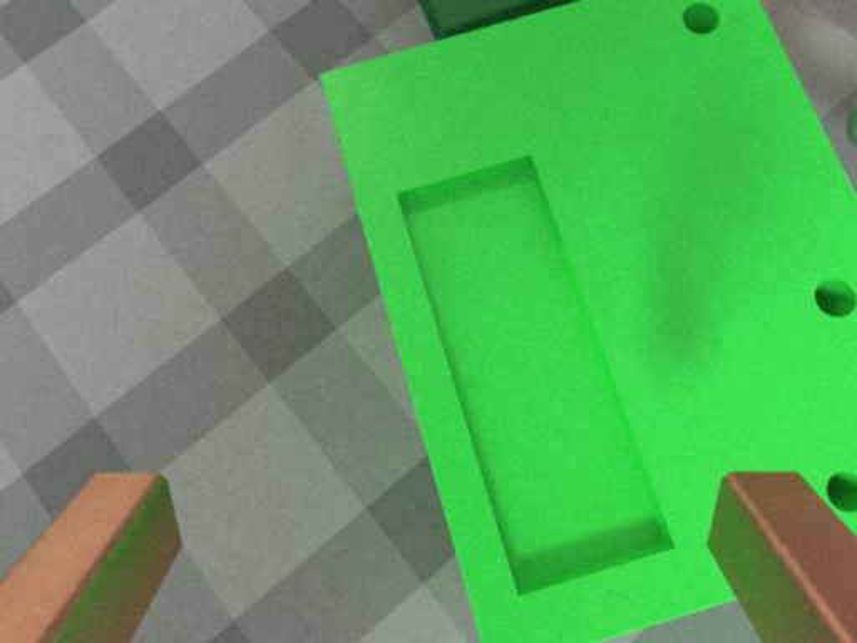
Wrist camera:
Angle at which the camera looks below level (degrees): 77
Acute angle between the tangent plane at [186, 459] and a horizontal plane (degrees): 0
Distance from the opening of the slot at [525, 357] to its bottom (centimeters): 0.4
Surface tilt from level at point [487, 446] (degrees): 0
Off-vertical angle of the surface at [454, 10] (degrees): 90
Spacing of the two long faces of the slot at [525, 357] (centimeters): 2.6
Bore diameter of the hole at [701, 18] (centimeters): 0.7
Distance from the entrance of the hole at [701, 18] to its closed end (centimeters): 0.7
